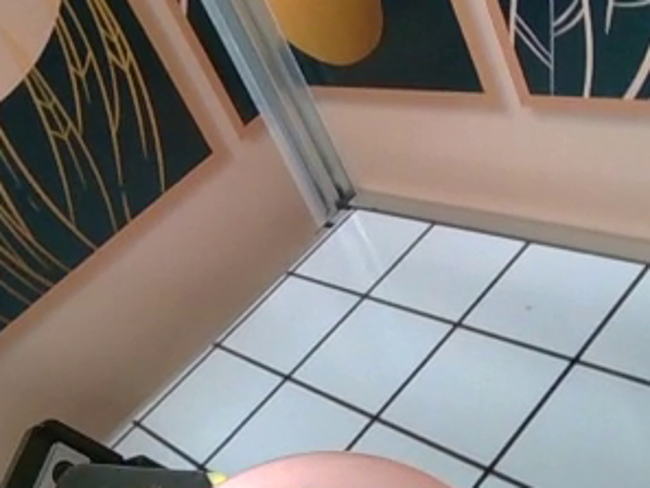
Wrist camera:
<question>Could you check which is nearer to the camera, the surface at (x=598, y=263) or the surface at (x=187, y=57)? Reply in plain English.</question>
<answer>The surface at (x=598, y=263) and the surface at (x=187, y=57) differ in depth, and the closer of them is the surface at (x=598, y=263).</answer>
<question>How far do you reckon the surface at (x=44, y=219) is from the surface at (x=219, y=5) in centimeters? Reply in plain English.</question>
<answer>The surface at (x=219, y=5) lies at a distance from the surface at (x=44, y=219) of about 25.8 cm.</answer>
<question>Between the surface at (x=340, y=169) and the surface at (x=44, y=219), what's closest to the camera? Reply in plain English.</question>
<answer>In the comparison between the surface at (x=340, y=169) and the surface at (x=44, y=219), the closer to the camera is the surface at (x=44, y=219).</answer>
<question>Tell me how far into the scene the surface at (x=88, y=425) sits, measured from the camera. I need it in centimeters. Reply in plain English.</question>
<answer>The camera depth at the surface at (x=88, y=425) is 75.8 cm.</answer>
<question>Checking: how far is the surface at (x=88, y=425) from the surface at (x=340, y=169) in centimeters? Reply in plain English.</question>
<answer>The real-world distance between the surface at (x=88, y=425) and the surface at (x=340, y=169) is approximately 36.2 cm.</answer>
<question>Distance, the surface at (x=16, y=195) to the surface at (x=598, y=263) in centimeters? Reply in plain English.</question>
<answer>Going straight from the surface at (x=16, y=195) to the surface at (x=598, y=263) covers 46.8 cm.</answer>
